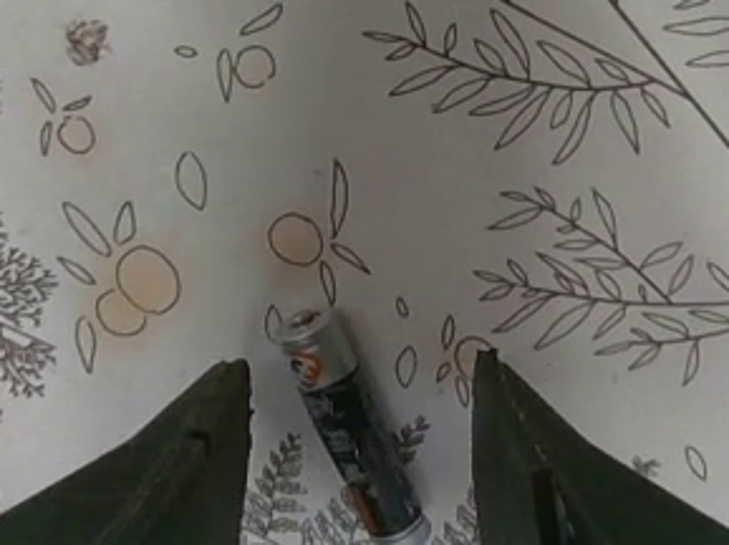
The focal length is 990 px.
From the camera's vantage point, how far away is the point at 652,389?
0.15 m

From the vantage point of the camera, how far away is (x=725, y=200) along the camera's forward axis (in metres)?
0.14

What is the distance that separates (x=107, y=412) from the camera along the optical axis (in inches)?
6.38

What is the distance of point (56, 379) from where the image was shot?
0.526ft

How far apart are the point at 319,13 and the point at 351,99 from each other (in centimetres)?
1.3

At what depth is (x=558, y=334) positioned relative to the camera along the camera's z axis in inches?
6.00

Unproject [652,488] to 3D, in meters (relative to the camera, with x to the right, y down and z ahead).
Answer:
(0.028, 0.021, 0.096)

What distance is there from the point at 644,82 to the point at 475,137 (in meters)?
0.03

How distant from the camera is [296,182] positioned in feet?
0.48

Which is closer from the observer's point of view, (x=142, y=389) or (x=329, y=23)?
(x=329, y=23)

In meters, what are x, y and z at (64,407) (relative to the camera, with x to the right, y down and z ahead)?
(-0.049, 0.022, 0.162)

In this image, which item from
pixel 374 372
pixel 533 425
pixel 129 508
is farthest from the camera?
pixel 374 372

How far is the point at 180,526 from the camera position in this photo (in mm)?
93

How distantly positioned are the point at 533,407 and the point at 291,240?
47mm

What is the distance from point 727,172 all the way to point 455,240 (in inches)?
1.58

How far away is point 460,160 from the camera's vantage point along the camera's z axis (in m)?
0.14

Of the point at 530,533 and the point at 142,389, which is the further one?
the point at 142,389

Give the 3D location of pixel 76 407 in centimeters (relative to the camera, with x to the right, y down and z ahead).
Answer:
(-4.7, 2.2, 16.2)

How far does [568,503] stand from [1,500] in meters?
0.12

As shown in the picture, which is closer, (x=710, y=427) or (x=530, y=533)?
(x=530, y=533)

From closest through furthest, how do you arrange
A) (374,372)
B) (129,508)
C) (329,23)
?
(129,508) → (329,23) → (374,372)

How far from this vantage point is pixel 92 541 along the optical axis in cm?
8.2

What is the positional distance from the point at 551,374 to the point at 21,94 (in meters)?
0.09
